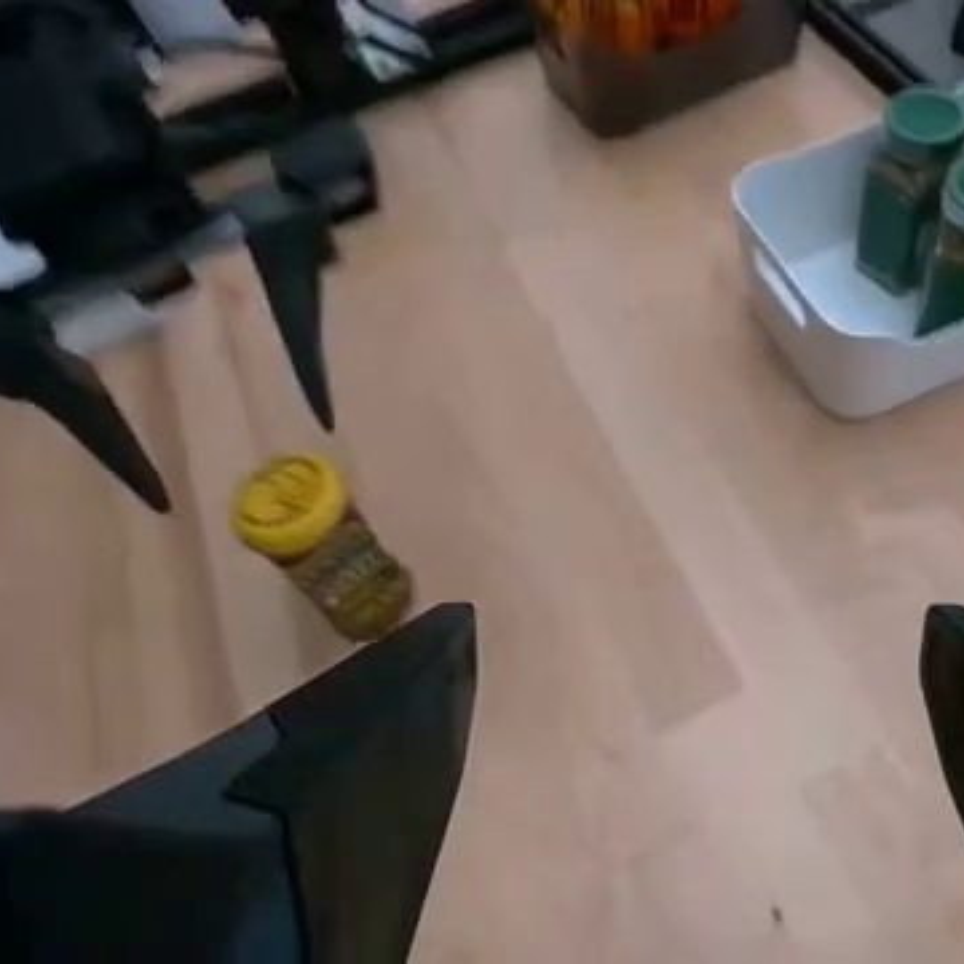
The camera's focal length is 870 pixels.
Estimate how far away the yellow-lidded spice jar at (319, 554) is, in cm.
37.9
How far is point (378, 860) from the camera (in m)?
0.073
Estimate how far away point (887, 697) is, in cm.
40.2
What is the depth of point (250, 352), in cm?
57.5
